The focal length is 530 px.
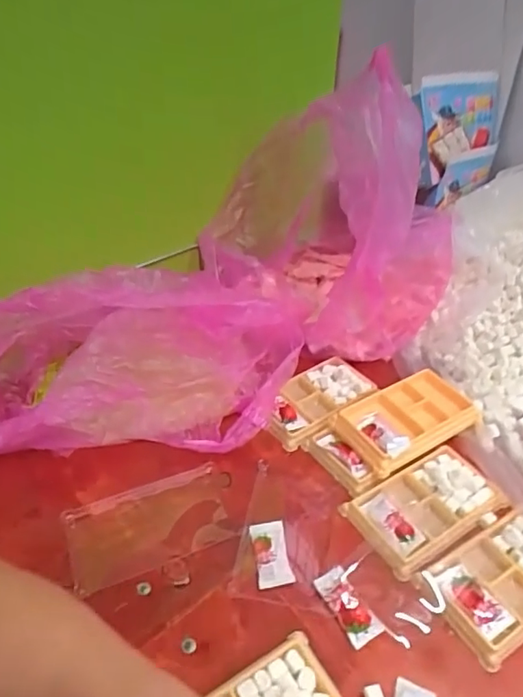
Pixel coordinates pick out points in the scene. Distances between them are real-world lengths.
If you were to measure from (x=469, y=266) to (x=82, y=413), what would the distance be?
0.524m

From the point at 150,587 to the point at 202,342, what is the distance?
25.1 centimetres

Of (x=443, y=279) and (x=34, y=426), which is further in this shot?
(x=443, y=279)

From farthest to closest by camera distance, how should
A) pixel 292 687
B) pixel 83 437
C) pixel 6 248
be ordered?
pixel 83 437, pixel 6 248, pixel 292 687

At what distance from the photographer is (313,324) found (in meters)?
0.627

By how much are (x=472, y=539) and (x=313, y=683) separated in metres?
0.184

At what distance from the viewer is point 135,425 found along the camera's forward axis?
0.514m

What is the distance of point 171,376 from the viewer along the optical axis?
53.9 cm

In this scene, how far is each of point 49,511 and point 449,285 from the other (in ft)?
1.740

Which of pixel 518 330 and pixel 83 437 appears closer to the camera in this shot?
pixel 83 437

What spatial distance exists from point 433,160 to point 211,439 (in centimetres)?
56.6

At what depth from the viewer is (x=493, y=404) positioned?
1.887 feet

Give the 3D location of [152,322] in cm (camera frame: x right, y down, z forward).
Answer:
(-11.6, -2.7, 56.2)

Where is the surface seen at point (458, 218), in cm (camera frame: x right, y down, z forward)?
(26.1, -17.2, 69.7)

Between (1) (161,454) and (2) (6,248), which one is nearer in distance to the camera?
(2) (6,248)

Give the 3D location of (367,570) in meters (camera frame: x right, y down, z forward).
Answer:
(0.085, 0.179, 0.425)

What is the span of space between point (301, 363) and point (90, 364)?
0.866 feet

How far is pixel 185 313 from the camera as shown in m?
0.563

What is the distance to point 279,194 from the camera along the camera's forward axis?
2.532 feet

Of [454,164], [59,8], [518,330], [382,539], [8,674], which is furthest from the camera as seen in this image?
[454,164]

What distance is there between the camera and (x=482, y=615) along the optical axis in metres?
0.396

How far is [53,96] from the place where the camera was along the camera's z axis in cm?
19.4

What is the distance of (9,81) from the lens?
0.209 meters
